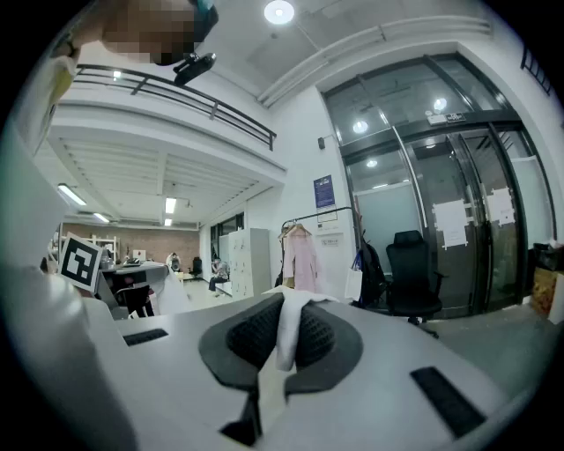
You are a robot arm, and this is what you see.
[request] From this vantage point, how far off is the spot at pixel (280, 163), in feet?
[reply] 7.7
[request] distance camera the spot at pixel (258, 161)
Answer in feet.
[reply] 6.8
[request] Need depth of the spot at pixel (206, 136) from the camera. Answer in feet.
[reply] 4.7
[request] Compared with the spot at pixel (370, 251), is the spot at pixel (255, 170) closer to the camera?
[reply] Nope
